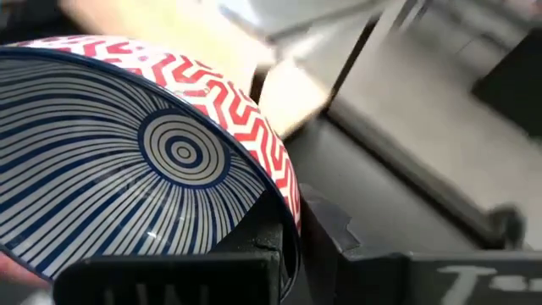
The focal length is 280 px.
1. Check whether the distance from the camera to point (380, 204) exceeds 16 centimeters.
Yes.
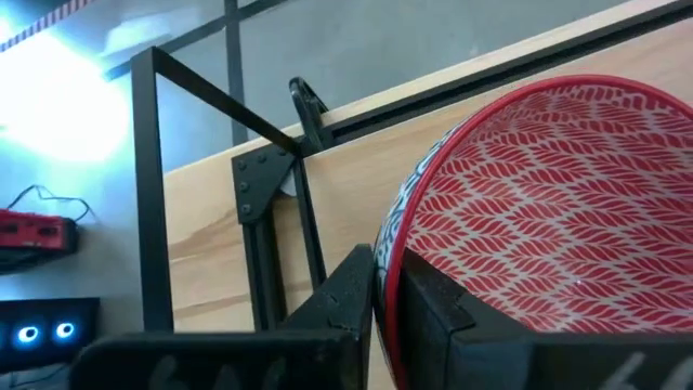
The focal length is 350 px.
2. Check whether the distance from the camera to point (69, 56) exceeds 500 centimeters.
No.
